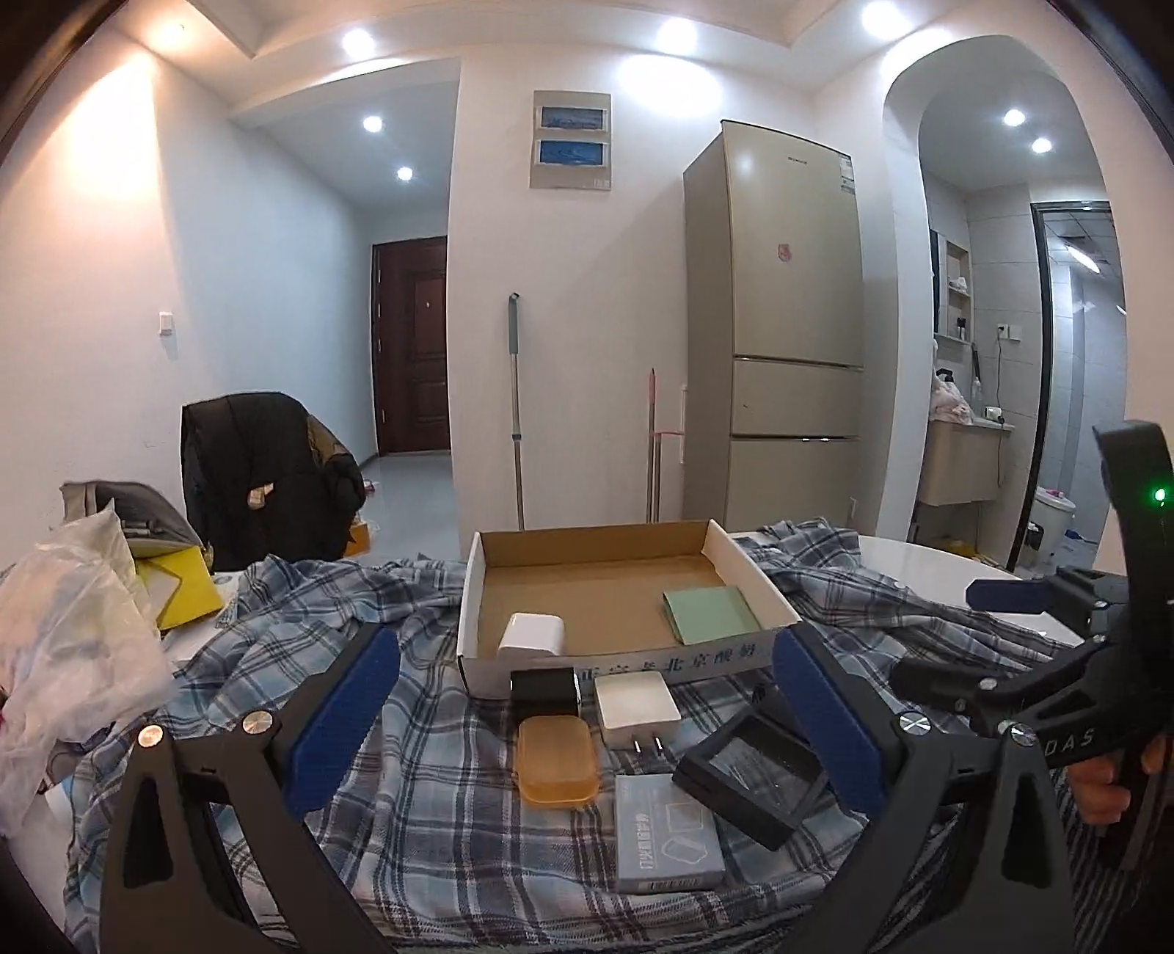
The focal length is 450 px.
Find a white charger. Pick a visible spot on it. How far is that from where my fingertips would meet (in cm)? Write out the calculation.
Where the fingertips would meet: at (585, 613), depth ≈ 13.1 cm
White charger: at (530, 635), depth ≈ 30.2 cm
Ahead = object depth - fingertip depth = 30.2 - 13.1 = 17.1 cm
Right of the fingertips ≈ -3.8 cm
Down from the fingertips ≈ 6.3 cm
Distance = sqrt(ahead^2 + right^2 + down^2) = sqrt(17.1^2 + (-3.8)^2 + 6.3^2) = 18.6 cm
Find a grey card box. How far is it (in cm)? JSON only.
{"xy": [665, 831], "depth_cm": 16.0}
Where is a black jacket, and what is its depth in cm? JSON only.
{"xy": [265, 470], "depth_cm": 114.3}
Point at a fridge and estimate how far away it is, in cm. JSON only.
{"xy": [793, 346], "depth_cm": 126.2}
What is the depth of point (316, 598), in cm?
34.5
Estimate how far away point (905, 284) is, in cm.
129.3
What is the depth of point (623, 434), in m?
1.768
